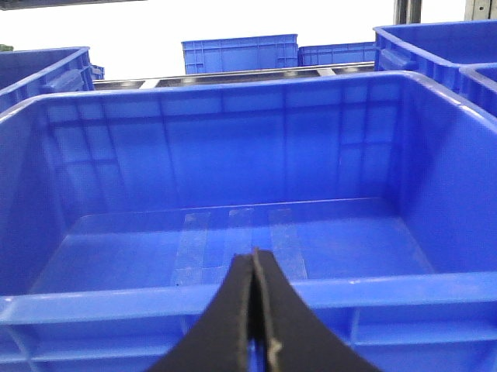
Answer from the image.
Would the tool's pointing direction hit within 30 millimeters of the empty blue crate at (x=116, y=301)? Reply YES or NO.
Answer: NO.
How far away from the viewer does the empty blue crate at (x=116, y=301) sit?
Answer: Maybe 152 millimeters.
